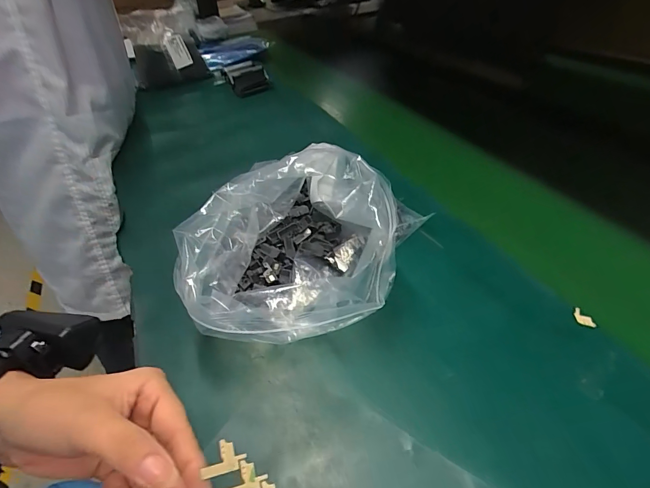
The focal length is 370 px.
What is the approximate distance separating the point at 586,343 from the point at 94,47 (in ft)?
2.065

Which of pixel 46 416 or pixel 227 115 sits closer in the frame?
pixel 46 416

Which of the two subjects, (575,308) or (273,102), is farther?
(273,102)

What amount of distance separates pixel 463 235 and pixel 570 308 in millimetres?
106

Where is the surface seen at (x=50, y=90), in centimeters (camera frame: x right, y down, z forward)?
(-33.2, -18.5, 42.2)

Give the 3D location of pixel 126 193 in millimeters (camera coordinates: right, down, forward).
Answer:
(-275, -69, 490)

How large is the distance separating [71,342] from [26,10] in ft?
1.257

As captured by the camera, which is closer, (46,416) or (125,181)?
(46,416)

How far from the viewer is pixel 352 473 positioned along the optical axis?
232mm

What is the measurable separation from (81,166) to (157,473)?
1.470 feet

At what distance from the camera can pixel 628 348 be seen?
0.287 m

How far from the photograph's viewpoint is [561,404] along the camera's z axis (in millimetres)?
262

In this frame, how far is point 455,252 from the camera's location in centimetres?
36.0

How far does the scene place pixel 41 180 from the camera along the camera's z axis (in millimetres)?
471

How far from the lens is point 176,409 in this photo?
0.702 feet

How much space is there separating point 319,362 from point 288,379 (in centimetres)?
2.7

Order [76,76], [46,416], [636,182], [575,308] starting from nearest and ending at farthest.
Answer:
[46,416] < [575,308] < [76,76] < [636,182]

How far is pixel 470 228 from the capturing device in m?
0.385

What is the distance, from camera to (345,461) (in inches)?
9.32

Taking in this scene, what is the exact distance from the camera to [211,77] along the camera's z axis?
771 millimetres

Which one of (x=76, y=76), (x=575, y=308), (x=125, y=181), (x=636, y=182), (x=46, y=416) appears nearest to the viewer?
(x=46, y=416)

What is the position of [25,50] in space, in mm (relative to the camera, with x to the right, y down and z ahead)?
(-341, -219, 393)

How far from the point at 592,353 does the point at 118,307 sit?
2.077 ft
